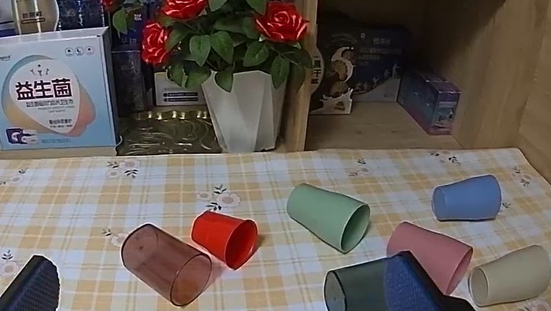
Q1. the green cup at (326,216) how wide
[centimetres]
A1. 6.6 cm

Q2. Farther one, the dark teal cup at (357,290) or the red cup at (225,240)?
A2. the red cup

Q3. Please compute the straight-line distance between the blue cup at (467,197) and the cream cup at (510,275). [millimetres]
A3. 172 mm

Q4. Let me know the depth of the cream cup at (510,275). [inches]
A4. 15.4 in

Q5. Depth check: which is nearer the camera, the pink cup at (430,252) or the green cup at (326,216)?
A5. the pink cup

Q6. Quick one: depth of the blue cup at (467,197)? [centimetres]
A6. 54.2 cm

